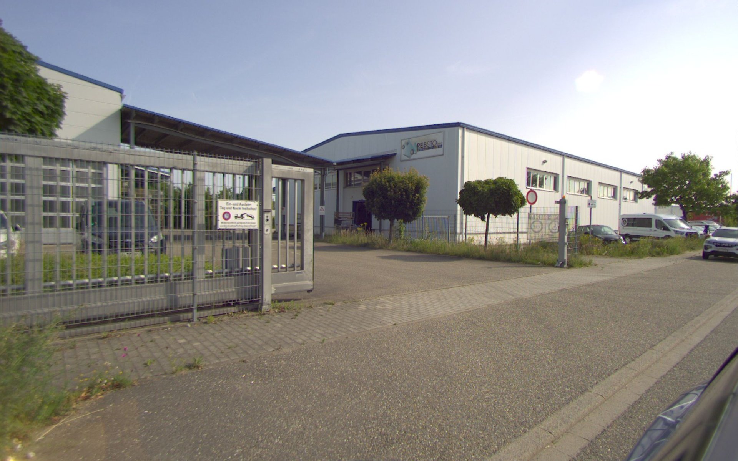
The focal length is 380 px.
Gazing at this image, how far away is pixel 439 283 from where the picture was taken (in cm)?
858

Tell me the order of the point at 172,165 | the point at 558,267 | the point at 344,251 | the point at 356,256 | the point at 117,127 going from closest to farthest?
the point at 172,165
the point at 558,267
the point at 356,256
the point at 344,251
the point at 117,127

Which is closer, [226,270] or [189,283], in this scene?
[189,283]

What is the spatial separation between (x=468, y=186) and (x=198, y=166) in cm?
1211

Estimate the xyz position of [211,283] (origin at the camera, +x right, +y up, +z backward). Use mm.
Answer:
(-2174, -790, -5460)

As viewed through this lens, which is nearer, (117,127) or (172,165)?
(172,165)

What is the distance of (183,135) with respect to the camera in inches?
812

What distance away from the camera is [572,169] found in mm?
35696

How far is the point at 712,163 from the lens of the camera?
32247 mm

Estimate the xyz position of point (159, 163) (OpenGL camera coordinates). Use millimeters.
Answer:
(-2693, 798, -5021)

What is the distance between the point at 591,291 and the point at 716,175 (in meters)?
33.6

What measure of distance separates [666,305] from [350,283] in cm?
602

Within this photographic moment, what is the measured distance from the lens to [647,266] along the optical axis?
43.5 feet

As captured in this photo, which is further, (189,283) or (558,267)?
(558,267)

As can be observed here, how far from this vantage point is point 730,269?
43.6 feet

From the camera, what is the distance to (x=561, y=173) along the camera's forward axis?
34236mm

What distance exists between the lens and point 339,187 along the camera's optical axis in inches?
1372

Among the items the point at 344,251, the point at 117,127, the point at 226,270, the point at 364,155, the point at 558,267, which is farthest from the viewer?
the point at 364,155

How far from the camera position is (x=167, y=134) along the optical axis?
21.9m

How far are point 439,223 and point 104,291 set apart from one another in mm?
22869

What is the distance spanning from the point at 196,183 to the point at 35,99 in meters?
2.70

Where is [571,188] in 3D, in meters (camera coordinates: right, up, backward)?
(19.67, 3.42, -36.13)

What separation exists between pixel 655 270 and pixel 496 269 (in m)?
5.62
